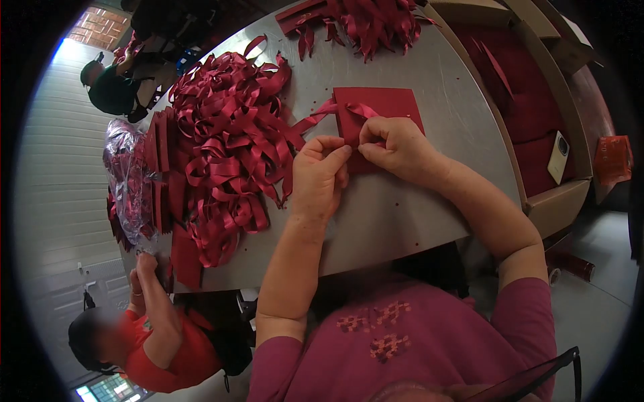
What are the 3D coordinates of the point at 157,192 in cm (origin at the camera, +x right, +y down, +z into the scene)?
(-46.3, -5.6, 40.7)

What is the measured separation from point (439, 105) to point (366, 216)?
0.790ft

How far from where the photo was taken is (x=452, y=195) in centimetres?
22.6

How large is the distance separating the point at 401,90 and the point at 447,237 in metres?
0.259

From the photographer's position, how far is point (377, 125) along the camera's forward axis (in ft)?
0.754

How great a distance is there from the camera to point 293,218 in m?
0.274

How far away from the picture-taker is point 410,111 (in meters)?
0.292

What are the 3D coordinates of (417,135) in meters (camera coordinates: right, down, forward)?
(0.102, -0.091, 0.214)

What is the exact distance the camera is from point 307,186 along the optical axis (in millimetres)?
257

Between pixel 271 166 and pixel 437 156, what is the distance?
276 millimetres

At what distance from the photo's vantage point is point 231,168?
0.339 metres

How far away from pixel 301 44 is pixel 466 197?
1.402ft

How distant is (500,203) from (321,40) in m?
0.454

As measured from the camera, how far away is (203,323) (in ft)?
1.946

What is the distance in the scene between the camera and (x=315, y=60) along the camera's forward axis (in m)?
0.336

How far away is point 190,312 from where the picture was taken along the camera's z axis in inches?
23.04

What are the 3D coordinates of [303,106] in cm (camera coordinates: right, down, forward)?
(-5.0, -20.1, 35.3)
